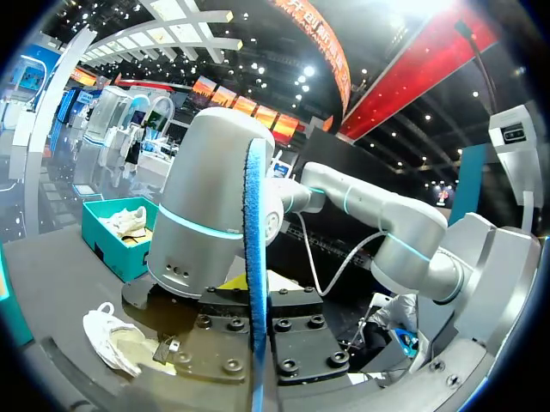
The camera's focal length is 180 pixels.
Estimate how far from the lens pixel <380, 136> is. Answer in a sentence.
The camera depth at pixel <380, 136> is 4.69m.
Estimate how far from the lens pixel <156, 131> is. Answer in a sentence.
The camera depth at pixel <156, 131> is 4.26m.
Estimate how far from the lens pixel <257, 58> is. Answer in a sentence.
The camera depth at pixel <257, 58> is 4.05m.
Estimate how far from the lens pixel <252, 97> is. Answer in a sentence.
The camera depth at pixel <252, 97> is 5.73m.
Estimate how far from the lens pixel <299, 52> is. Answer in a sentence.
The camera depth at pixel <299, 52> is 3.30m.
